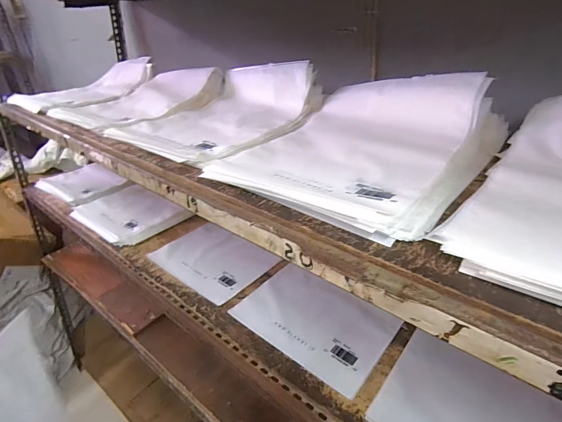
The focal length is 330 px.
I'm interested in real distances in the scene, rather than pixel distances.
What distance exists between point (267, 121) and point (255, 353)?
1.537ft

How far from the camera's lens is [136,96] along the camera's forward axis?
3.256ft

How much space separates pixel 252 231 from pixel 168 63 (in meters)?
1.188

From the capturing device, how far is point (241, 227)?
438mm

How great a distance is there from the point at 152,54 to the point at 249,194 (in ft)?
3.855

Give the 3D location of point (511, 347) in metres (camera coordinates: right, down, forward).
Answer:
(0.177, 0.104, 0.256)

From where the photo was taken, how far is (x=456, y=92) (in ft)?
1.772

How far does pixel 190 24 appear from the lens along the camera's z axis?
1.235 m

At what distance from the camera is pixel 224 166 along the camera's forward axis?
522 mm

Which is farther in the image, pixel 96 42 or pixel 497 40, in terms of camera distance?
pixel 96 42

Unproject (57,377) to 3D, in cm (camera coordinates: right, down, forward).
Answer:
(-105.1, 78.1, 156.6)

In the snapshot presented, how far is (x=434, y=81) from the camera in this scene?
572 mm

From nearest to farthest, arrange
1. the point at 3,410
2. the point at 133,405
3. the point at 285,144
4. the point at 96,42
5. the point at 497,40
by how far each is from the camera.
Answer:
the point at 3,410
the point at 285,144
the point at 497,40
the point at 133,405
the point at 96,42

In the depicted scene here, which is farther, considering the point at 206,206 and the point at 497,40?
the point at 497,40

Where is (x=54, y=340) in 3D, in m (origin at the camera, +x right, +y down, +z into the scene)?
(-1.032, 0.589, 1.522)

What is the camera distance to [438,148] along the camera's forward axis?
19.87 inches

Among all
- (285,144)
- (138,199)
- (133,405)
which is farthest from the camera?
(133,405)

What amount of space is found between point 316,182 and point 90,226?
794 mm

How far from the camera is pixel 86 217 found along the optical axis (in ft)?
3.334

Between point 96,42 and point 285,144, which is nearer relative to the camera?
point 285,144

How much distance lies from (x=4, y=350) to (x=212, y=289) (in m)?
0.436

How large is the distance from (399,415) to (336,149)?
43.0 cm

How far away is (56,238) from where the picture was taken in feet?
4.669
